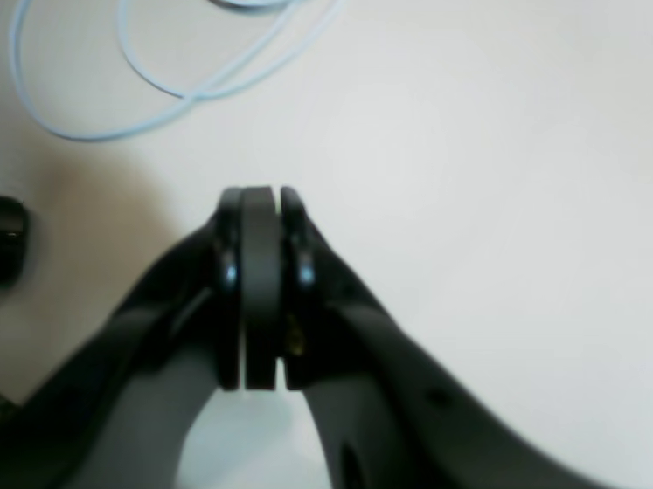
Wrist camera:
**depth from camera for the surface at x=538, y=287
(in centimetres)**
About 22.2 centimetres from the camera.

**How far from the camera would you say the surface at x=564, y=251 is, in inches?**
I'd say 8.8 inches.

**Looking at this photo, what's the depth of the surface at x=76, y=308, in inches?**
Approximately 11.5 inches.

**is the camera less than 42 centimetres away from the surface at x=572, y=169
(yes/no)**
yes

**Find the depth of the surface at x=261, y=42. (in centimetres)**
Estimated at 29.4 centimetres.

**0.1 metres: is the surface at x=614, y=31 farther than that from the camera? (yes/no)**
yes

